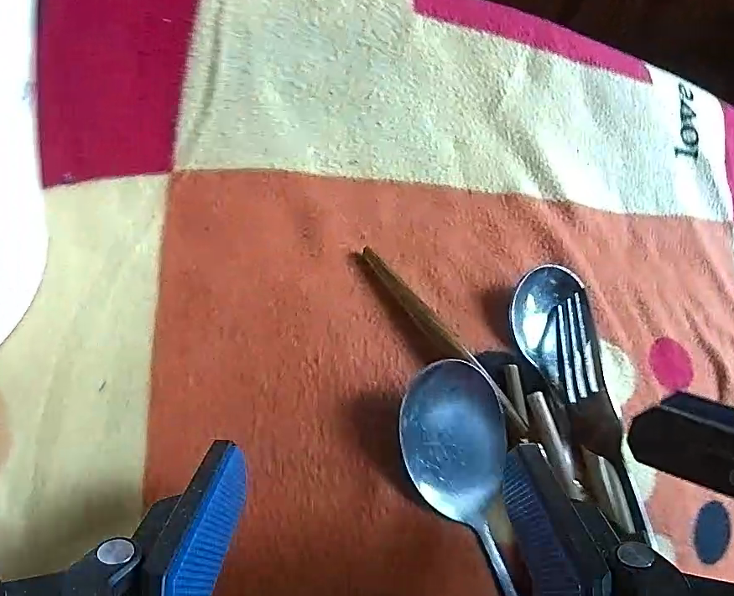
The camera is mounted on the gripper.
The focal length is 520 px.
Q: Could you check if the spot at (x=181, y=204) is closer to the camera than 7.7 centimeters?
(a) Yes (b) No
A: (b)
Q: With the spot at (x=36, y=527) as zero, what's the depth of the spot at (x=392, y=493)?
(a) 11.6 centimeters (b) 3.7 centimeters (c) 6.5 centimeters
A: (b)
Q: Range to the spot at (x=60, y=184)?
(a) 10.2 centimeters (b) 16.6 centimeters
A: (b)
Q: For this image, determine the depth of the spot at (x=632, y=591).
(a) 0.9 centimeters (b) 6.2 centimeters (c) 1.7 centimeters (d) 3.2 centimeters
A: (b)
